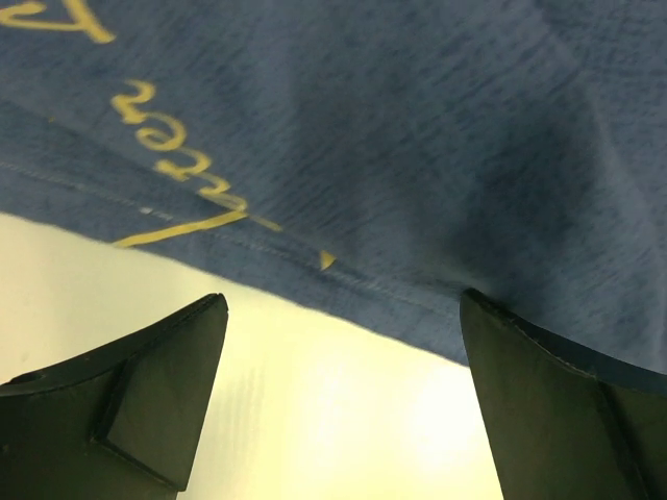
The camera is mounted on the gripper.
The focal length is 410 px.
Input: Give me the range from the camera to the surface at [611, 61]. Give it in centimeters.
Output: 11.1
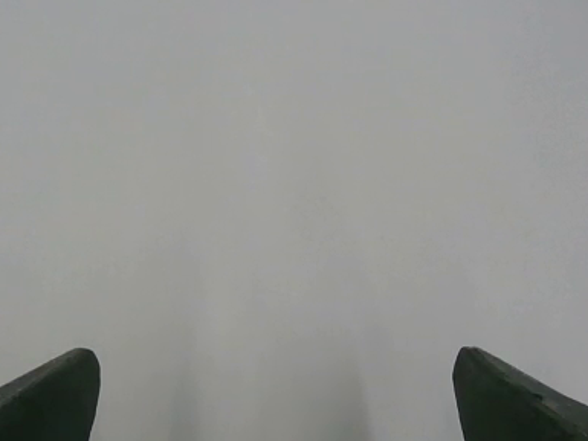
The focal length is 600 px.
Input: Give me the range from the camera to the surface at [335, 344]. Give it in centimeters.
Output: 22.9
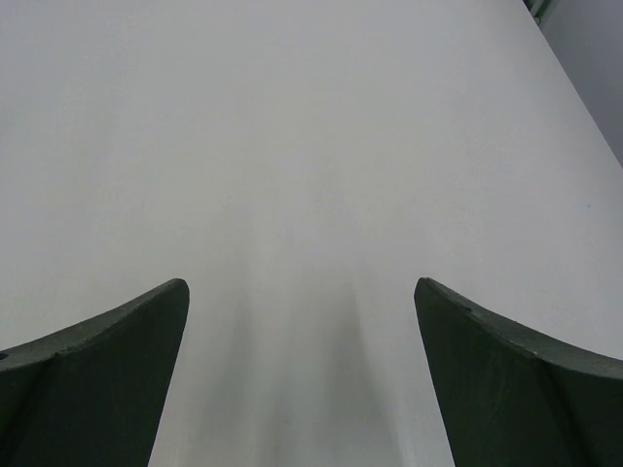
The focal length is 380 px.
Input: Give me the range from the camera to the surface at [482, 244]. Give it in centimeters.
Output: 25.0
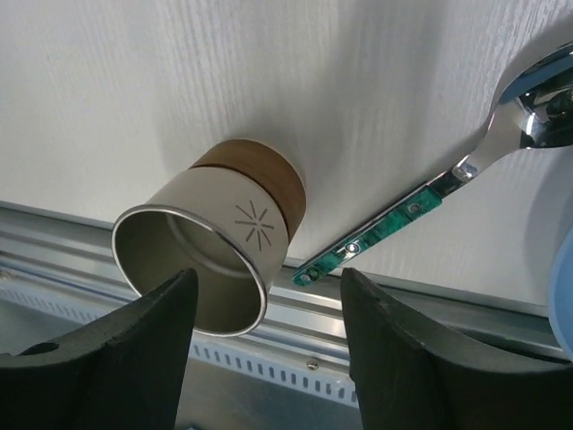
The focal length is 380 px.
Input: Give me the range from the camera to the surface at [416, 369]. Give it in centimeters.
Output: 6.9
